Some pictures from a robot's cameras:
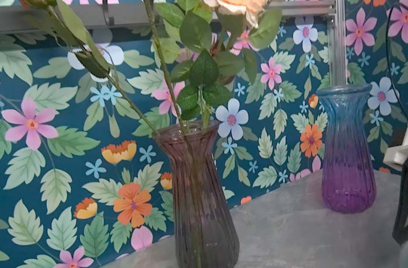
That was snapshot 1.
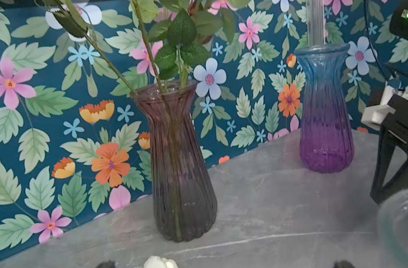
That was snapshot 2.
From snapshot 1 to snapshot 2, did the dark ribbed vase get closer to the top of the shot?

yes

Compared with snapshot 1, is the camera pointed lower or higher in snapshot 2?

lower

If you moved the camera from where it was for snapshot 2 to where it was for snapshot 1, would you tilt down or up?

up

